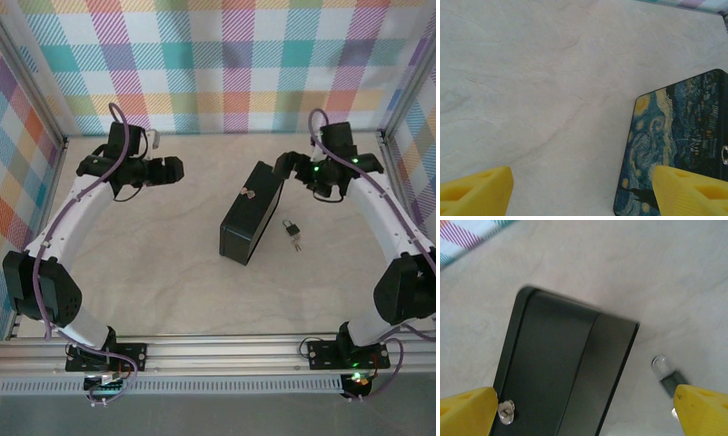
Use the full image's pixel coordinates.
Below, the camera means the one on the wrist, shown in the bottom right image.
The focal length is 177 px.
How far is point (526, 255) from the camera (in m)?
0.42
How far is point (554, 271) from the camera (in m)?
0.38
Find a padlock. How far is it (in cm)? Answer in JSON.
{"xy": [668, 375], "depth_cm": 25.6}
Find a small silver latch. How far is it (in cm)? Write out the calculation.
Position in the image: (506, 412)
Edge pixels: (506, 400), (506, 425)
Apparent size = 425 - 400 = 25 px
Physical size ≈ 2.3 cm
Depth = focal length × physical size / apparent size = 177 × 2.3 / 25 = 16.3 cm
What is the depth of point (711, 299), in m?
0.24
